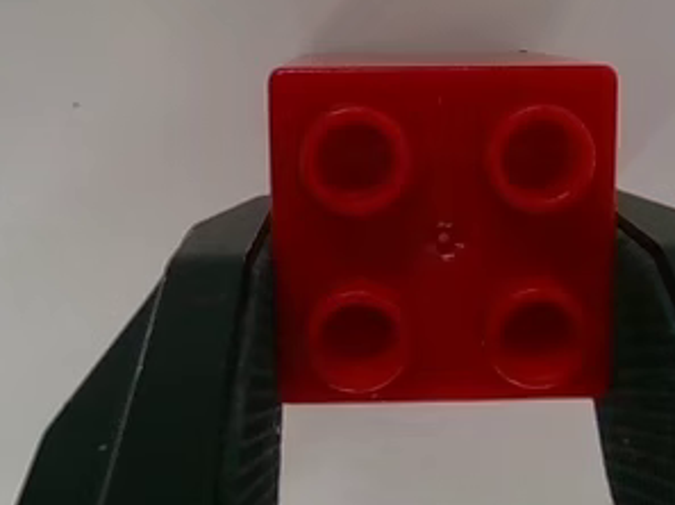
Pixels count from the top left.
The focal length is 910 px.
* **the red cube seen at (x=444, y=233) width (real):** 3.1 cm
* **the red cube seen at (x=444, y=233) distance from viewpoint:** 8.2 cm
